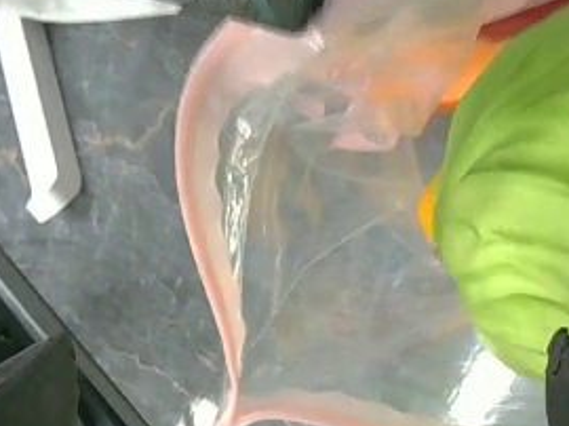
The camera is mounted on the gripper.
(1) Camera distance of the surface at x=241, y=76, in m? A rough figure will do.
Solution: Depth: 0.16 m.
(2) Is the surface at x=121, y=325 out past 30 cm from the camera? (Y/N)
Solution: Y
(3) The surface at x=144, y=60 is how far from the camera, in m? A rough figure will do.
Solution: Its depth is about 0.51 m.
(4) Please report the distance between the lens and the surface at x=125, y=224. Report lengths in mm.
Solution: Looks like 520 mm.
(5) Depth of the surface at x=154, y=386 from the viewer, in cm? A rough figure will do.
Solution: Close to 50 cm.
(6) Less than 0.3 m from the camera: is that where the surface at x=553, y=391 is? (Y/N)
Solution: Y
